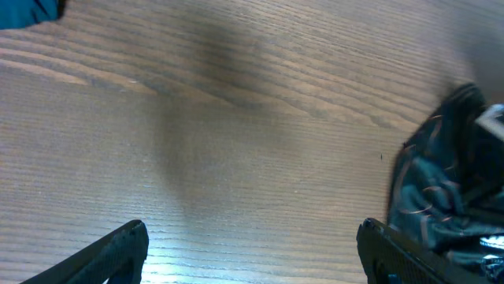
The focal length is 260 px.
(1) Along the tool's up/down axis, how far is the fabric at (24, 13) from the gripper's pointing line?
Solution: In the tool frame, the up-or-down offset from the tool line to the fabric at (24, 13) is 7.6 centimeters up.
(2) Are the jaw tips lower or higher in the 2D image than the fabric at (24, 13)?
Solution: In the 2D image, the jaw tips appear lower than the fabric at (24, 13).
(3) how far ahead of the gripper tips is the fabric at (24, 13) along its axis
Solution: The forward distance from the fingertips along the gripper's axis to the fabric at (24, 13) is 17.2 centimeters.
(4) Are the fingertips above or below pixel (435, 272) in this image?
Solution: In the image, the fingertips are above pixel (435, 272).
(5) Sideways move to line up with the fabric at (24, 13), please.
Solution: To line the gripper up with the fabric at (24, 13), it needs to move 19.6 centimeters to the left.
